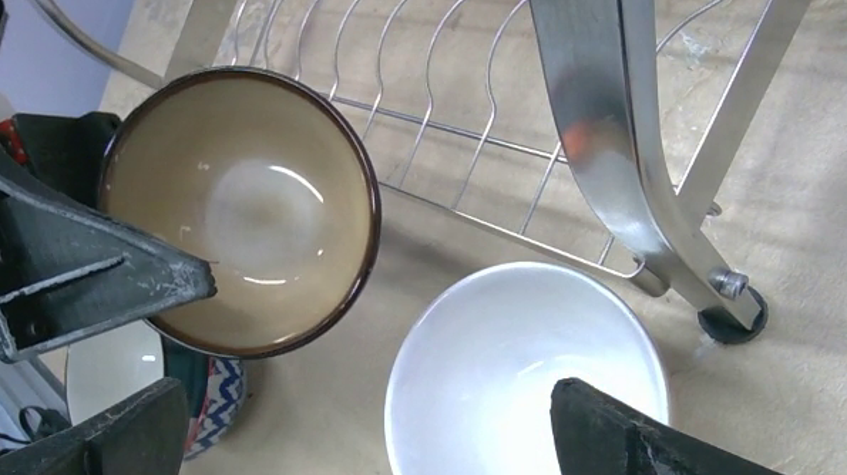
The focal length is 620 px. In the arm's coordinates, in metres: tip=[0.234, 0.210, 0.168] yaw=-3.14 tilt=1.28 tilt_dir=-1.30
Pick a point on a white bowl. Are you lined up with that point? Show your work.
White bowl: pixel (525, 326)
Where the gripper would land if lowered straight down: (616, 439)
Error right in the picture ≈ -0.021 m
Error up in the picture ≈ 0.046 m
Picture right, in the arm's axes = (cos(yaw), sin(yaw)) = (cos(-3.14), sin(-3.14)) = (-1.000, -0.002)
Picture up, in the arm's axes = (-sin(yaw), cos(yaw)) = (0.002, -1.000)
Move = error right × picture right + error up × picture up = -0.021 × (-1.000, -0.002) + 0.046 × (0.002, -1.000) = (0.021, -0.046) m
Goal = tip + move = (0.234, 0.210) + (0.021, -0.046) = (0.255, 0.164) m
Distance to move = √(0.021² + (-0.046)²) = 0.051 m
Lined up (within 0.02 m)? 0.051 ≥ 0.02, so no
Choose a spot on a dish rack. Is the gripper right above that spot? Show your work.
Dish rack: pixel (407, 44)
Where the gripper would land if lowered straight down: (616, 439)
Error right in the picture ≈ -0.100 m
Error up in the picture ≈ 0.250 m
Picture right, in the arm's axes = (cos(yaw), sin(yaw)) = (cos(-3.14), sin(-3.14)) = (-1.000, -0.002)
Picture up, in the arm's axes = (-sin(yaw), cos(yaw)) = (0.002, -1.000)
Move = error right × picture right + error up × picture up = -0.100 × (-1.000, -0.002) + 0.250 × (0.002, -1.000) = (0.101, -0.250) m
Goal = tip + move = (0.234, 0.210) + (0.101, -0.250) = (0.335, -0.040) m
Distance to move = √(0.101² + (-0.250)²) = 0.270 m
Lined up (within 0.02 m)? 0.270 ≥ 0.02, so no
